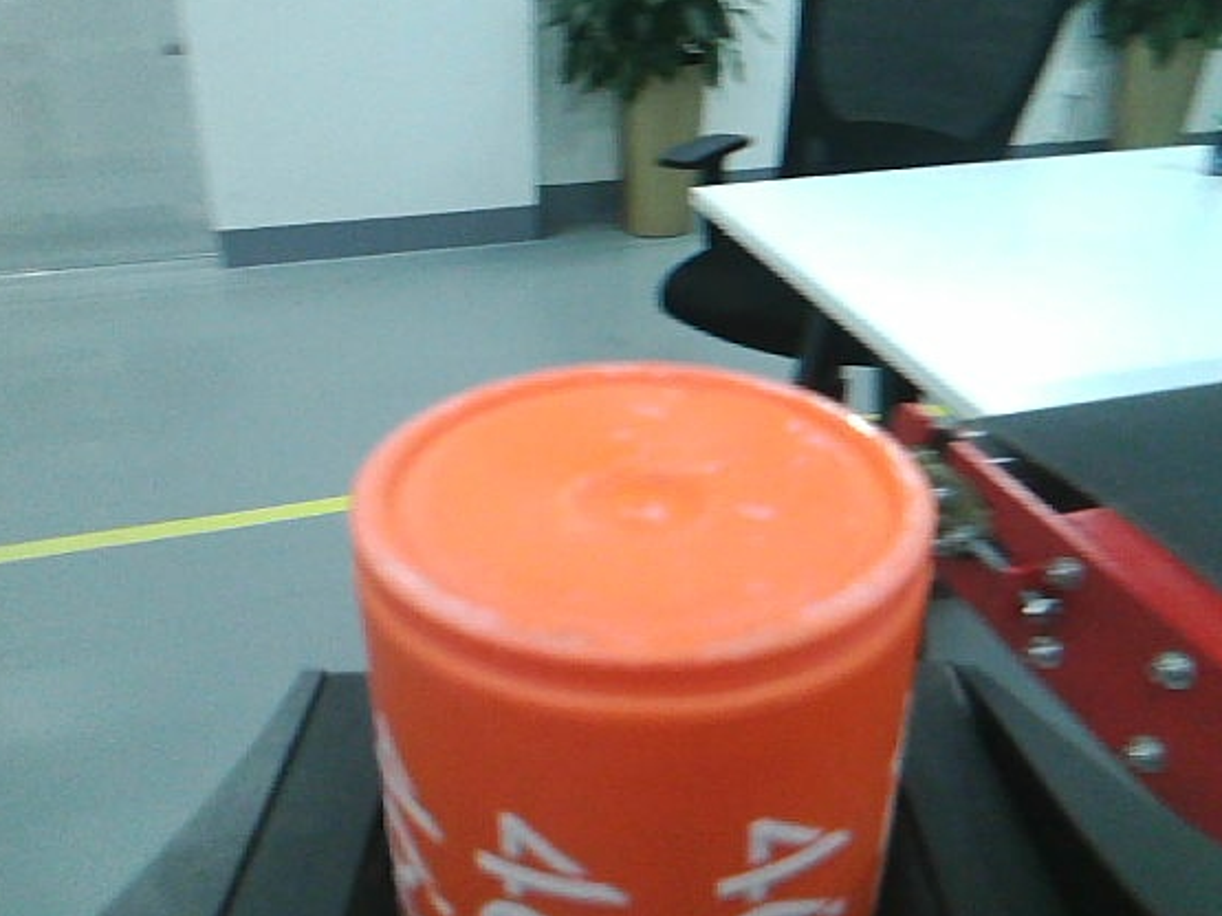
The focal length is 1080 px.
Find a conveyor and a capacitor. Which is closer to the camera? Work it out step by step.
Conveyor: at (1218, 481), depth ≈ 67.4 cm
Capacitor: at (644, 589), depth ≈ 7.5 cm
Compare the depths: 7.5 < 67.4
Closer: capacitor
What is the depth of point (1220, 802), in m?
0.50
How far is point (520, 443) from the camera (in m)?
0.09
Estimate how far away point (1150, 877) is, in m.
0.07
